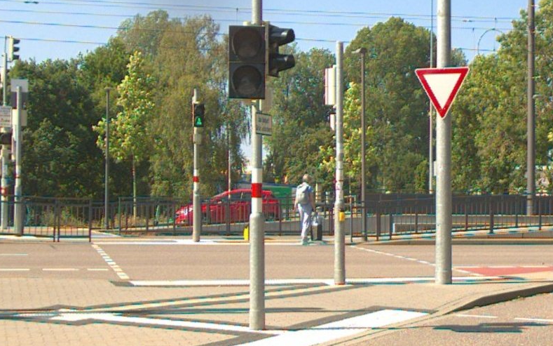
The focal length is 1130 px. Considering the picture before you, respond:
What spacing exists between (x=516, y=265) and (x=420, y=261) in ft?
6.12

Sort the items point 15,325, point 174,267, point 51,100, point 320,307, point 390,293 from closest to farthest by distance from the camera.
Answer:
1. point 15,325
2. point 320,307
3. point 390,293
4. point 174,267
5. point 51,100

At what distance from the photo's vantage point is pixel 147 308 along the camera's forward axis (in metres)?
14.0

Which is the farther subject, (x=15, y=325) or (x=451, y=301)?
(x=451, y=301)

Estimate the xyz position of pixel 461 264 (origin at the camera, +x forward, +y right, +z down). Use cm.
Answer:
(2106, 347, 164)

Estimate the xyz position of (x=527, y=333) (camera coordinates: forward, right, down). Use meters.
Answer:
(11.88, 2.68, 1.63)

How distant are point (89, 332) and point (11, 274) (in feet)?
22.3

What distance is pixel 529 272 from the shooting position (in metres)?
18.8

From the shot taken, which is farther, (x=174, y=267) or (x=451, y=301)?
(x=174, y=267)

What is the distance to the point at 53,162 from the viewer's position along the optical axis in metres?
79.3

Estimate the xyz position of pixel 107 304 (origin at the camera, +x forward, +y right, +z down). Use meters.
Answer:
(14.42, -2.10, 1.57)

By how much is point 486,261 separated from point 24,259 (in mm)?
8659

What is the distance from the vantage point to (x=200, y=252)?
77.1 ft

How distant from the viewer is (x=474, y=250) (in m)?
24.8

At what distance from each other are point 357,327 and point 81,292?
15.2ft

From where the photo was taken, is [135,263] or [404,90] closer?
[404,90]

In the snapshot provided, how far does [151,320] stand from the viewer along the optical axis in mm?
12883

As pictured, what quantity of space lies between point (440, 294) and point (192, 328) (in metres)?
4.38

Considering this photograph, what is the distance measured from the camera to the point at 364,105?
2400 inches

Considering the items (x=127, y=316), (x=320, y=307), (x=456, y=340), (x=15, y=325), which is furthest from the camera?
(x=320, y=307)

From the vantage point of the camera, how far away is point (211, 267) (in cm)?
2007

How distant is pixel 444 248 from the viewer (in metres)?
26.1

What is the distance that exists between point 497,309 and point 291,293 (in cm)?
322
